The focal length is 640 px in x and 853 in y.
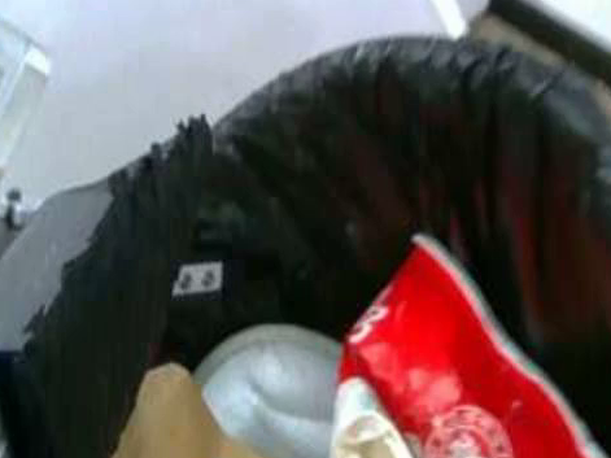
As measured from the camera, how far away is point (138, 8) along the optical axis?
0.729 m

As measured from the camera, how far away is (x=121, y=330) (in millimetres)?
100

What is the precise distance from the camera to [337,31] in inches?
33.15

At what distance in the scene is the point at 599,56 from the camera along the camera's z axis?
0.751 m

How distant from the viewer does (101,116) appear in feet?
2.490

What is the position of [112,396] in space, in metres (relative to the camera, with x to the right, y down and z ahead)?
(-0.027, 0.017, 0.098)

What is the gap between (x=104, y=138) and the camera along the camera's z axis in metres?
0.771

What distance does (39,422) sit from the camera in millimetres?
82

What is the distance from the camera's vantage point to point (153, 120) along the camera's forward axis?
2.575 feet

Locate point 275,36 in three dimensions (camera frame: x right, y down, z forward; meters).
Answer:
(-0.037, -0.185, 0.808)

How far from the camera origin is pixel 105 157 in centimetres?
77.7

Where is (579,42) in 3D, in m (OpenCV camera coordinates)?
(0.360, -0.185, 0.775)
